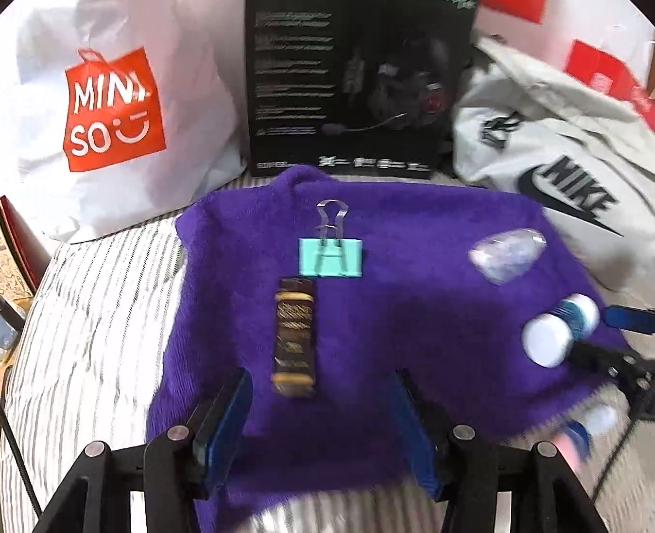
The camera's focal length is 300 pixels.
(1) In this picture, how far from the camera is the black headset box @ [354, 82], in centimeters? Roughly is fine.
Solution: It's roughly 24 centimeters from the lens.
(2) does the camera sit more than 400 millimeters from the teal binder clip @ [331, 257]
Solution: Nope.
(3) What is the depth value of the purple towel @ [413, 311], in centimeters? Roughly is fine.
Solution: 20 centimeters or so.
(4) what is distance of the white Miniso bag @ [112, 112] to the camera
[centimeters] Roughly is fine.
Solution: Approximately 14 centimeters.
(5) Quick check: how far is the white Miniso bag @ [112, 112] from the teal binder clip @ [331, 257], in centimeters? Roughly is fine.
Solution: Roughly 19 centimeters in a straight line.
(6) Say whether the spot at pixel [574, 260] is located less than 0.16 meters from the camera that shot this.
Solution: Nope.
